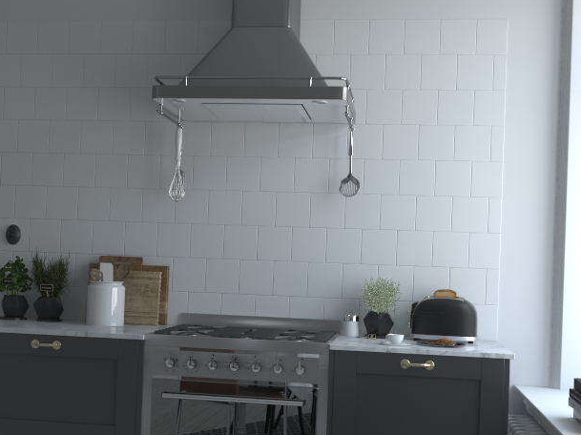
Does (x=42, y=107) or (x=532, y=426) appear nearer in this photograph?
(x=532, y=426)

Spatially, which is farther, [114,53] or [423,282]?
[114,53]

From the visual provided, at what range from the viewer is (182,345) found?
11.5ft

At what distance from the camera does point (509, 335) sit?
12.8 ft

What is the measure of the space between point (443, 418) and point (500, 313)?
30.7 inches

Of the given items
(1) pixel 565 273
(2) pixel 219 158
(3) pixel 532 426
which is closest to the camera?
(3) pixel 532 426

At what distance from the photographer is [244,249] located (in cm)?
410

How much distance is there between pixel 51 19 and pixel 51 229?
1.06 m

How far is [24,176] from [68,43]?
0.71 meters

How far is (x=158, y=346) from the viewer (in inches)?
138

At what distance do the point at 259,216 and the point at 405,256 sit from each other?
73cm

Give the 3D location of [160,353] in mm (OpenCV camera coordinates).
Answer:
(-542, 567, 3501)

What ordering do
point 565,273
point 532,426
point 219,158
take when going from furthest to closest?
1. point 219,158
2. point 565,273
3. point 532,426

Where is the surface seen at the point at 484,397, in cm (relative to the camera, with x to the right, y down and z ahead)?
(76, 71, 331)

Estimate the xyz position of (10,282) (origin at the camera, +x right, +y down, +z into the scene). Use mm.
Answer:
(-1356, 316, 4061)

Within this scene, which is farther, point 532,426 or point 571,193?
point 571,193

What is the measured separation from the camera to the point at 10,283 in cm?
406

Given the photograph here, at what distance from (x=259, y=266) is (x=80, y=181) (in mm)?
1001

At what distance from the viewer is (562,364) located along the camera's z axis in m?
3.79

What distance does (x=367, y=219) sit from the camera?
4030 mm

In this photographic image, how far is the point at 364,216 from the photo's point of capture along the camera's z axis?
159 inches

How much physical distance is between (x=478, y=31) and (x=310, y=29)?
792mm

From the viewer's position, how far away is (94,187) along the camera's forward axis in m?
4.22
